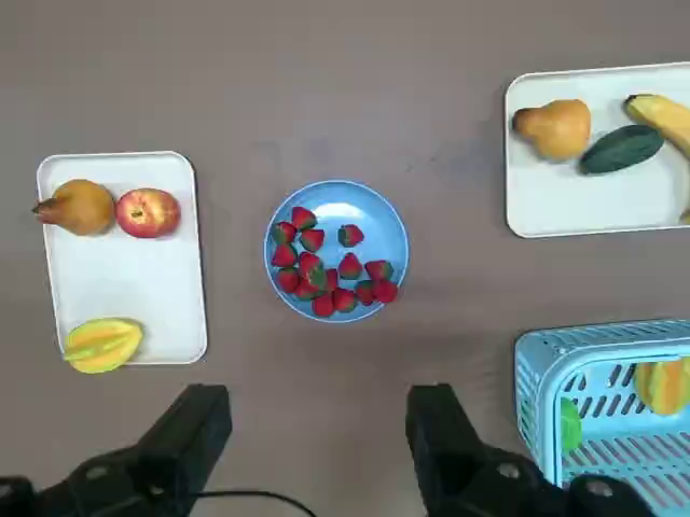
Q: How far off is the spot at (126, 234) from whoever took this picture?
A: 0.596 metres
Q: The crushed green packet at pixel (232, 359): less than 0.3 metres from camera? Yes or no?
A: not visible
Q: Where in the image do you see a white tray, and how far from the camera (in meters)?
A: (124, 312), 0.613 metres
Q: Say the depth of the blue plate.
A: 0.580 metres
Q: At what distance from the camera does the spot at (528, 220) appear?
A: 0.586 metres
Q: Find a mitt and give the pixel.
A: not in the image
